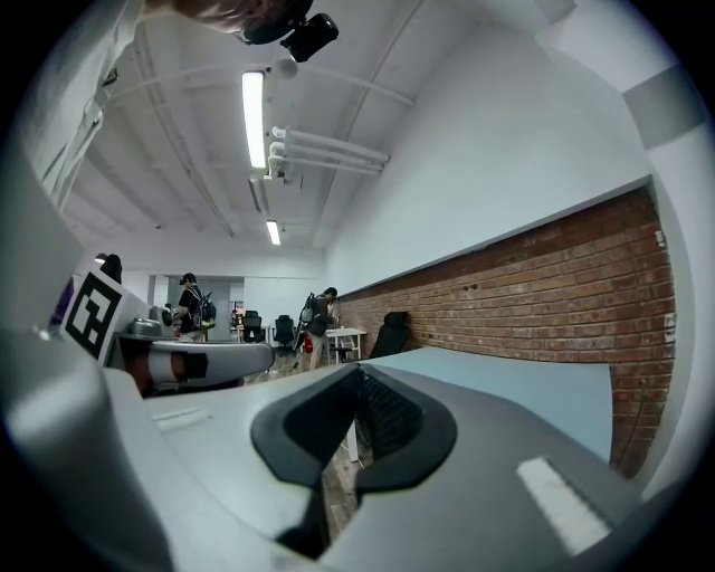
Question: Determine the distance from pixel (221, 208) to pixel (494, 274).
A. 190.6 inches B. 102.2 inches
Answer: A. 190.6 inches

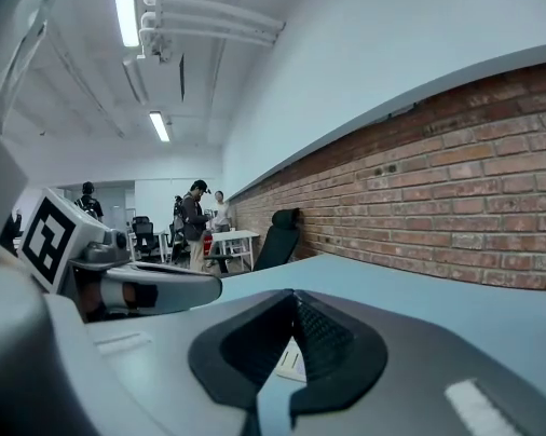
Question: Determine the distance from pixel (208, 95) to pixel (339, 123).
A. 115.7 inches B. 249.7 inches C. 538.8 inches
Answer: A. 115.7 inches

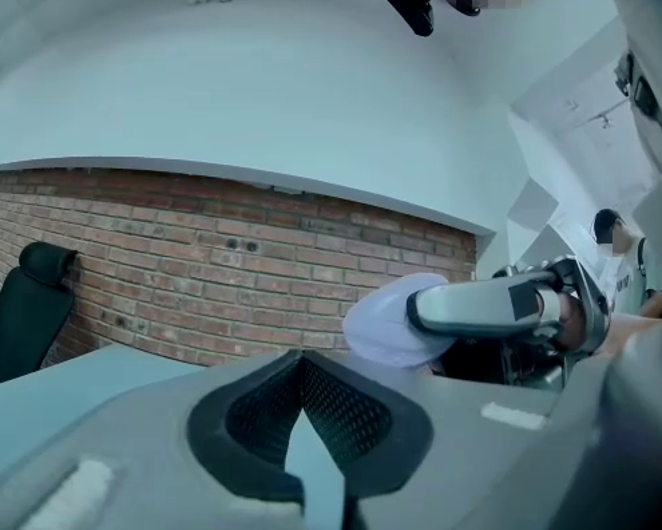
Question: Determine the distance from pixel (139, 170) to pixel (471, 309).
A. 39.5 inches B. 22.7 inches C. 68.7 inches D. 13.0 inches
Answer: A. 39.5 inches

